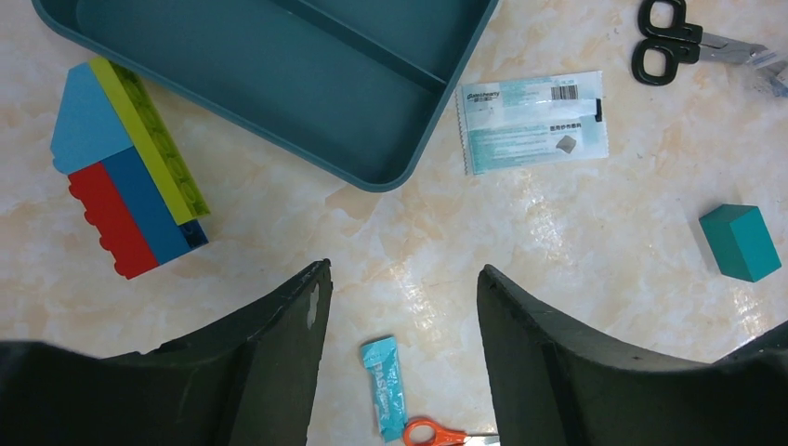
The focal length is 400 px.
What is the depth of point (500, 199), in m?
0.276
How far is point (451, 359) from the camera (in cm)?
28.4
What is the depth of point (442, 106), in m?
0.234
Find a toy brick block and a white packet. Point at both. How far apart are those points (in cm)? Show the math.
Toy brick block: at (734, 227), depth ~ 27.5 cm
White packet: at (531, 123), depth ~ 27.1 cm
Offset across the image ~ 15.9 cm
Depth offset = 27.5 - 27.1 = 0.4 cm
Distance = sqrt(offset across the image**2 + depth offset**2) = sqrt(15.9**2 + 0.4**2) = 15.9 cm
